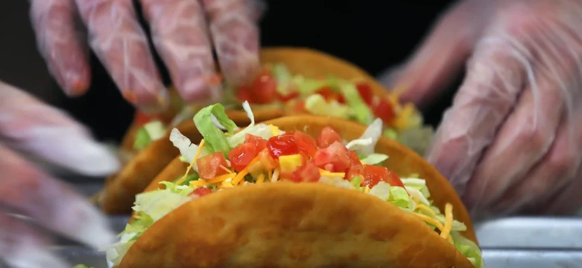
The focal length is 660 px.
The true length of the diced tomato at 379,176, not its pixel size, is 1.7 centimetres.
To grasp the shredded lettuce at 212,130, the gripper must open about 1.6 centimetres.
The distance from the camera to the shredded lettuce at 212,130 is 29.5 centimetres.
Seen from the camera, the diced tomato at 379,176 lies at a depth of 29.4 centimetres.
